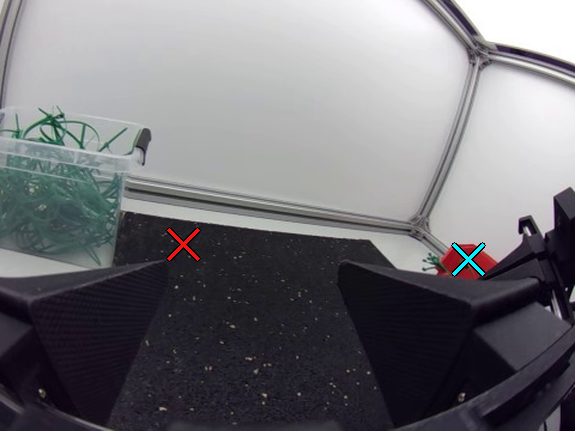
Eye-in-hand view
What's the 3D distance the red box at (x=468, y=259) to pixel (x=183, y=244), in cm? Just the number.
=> 76.1
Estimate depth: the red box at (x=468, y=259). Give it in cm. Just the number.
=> 67.4
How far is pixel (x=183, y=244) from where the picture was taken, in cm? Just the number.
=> 42.2
